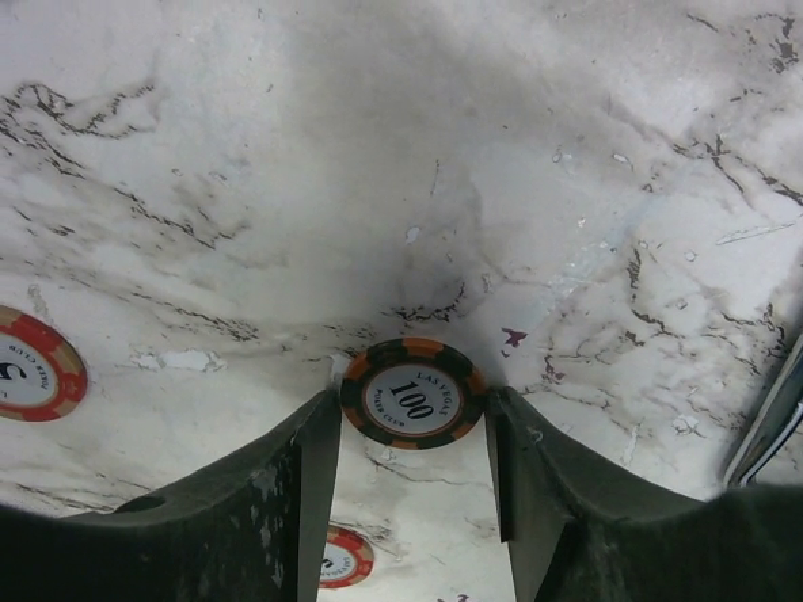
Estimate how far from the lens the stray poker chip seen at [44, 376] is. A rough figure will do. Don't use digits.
Fifteen centimetres

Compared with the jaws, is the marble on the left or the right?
Right

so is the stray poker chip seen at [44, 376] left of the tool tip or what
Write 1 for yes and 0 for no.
1

